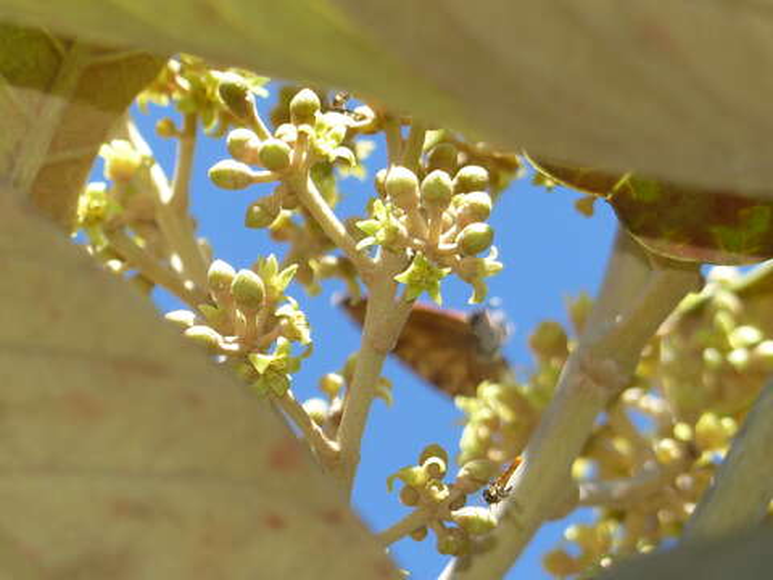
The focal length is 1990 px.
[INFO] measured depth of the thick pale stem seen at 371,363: 9.2 inches
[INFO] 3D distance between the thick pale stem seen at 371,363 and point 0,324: 3.1 inches
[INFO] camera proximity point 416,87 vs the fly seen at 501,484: point 416,87
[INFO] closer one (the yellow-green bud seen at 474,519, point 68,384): point 68,384
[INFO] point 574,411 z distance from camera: 9.9 inches
